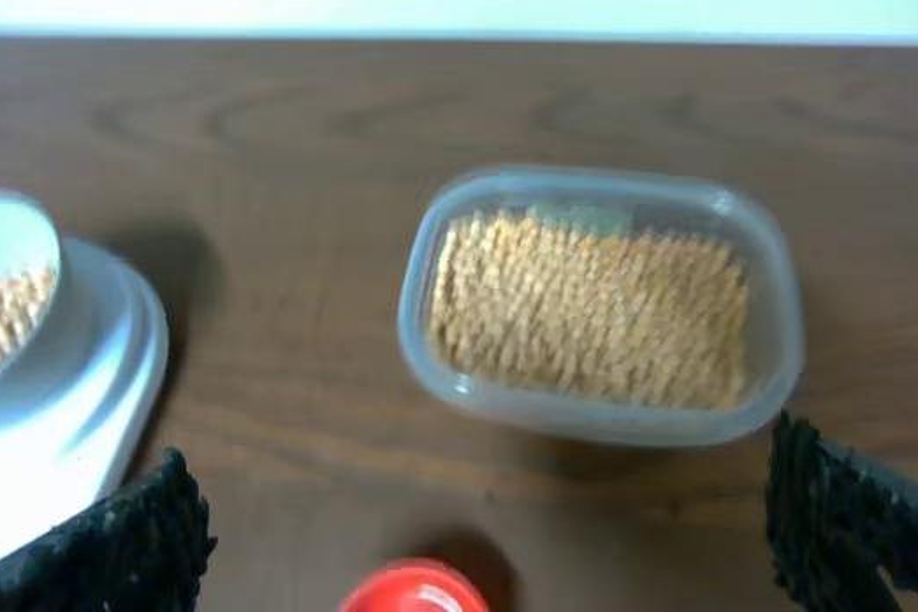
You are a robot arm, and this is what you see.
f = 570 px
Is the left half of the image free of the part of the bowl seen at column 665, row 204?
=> yes
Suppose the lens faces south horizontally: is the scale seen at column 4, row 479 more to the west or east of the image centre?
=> east
